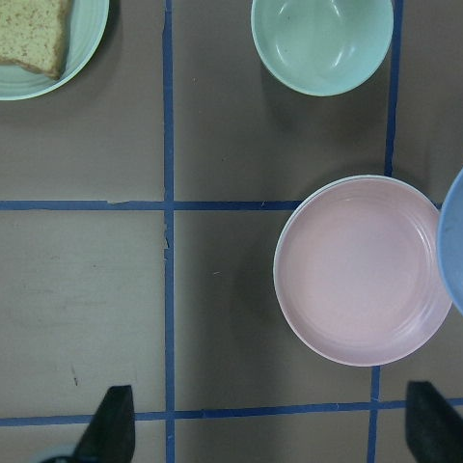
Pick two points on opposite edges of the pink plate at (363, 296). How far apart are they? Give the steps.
True span: about 21.2 cm
Edges: (346, 178), (373, 364)
Apparent span = sqrt((373 - 346)^2 + (364 - 178)^2) = 188 px
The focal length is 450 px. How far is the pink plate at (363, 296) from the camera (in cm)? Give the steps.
Distance from the camera = focal length * true span / apparent span = 450 * 21.2 / 188 = 50.7 cm
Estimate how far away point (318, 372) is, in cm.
52.6
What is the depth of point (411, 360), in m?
0.535
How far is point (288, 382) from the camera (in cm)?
52.4
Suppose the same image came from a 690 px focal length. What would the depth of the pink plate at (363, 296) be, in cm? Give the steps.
Distance from the camera = focal length * true span / apparent span = 690 * 21.2 / 188 = 77.8 cm
